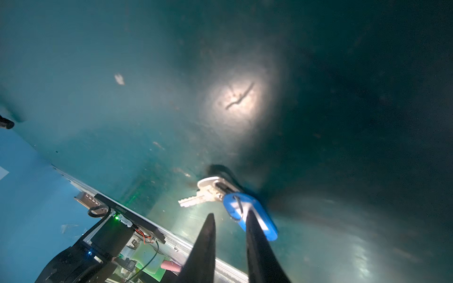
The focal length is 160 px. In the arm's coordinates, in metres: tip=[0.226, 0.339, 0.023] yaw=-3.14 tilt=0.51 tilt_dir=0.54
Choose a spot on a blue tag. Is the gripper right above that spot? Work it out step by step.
Blue tag: pixel (232, 198)
Where the gripper would land: (227, 215)
Offset right in the picture: about 0.002 m
Offset up in the picture: about 0.017 m
Picture right, in the arm's axes = (cos(yaw), sin(yaw)) = (cos(-3.14), sin(-3.14)) = (-1.000, -0.002)
Picture up, in the arm's axes = (-sin(yaw), cos(yaw)) = (0.002, -1.000)
Move = offset right * picture right + offset up * picture up = 0.002 * (-1.000, -0.002) + 0.017 * (0.002, -1.000) = (-0.002, -0.017) m
Goal = tip + move = (0.226, 0.339) + (-0.002, -0.017) = (0.224, 0.322) m
Distance to move = sqrt((-0.002)^2 + (-0.017)^2) = 0.017 m
Lined up (within 0.02 m)? 0.017 < 0.02, so yes
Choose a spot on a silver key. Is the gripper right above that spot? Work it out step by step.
Silver key: pixel (210, 193)
Where the gripper would land: (227, 215)
Offset right in the picture: about -0.013 m
Offset up in the picture: about 0.009 m
Picture right, in the arm's axes = (cos(yaw), sin(yaw)) = (cos(-3.14), sin(-3.14)) = (-1.000, -0.002)
Picture up, in the arm's axes = (-sin(yaw), cos(yaw)) = (0.002, -1.000)
Move = offset right * picture right + offset up * picture up = -0.013 * (-1.000, -0.002) + 0.009 * (0.002, -1.000) = (0.013, -0.009) m
Goal = tip + move = (0.226, 0.339) + (0.013, -0.009) = (0.239, 0.330) m
Distance to move = sqrt(0.013^2 + (-0.009)^2) = 0.016 m
Lined up (within 0.02 m)? 0.016 < 0.02, so yes
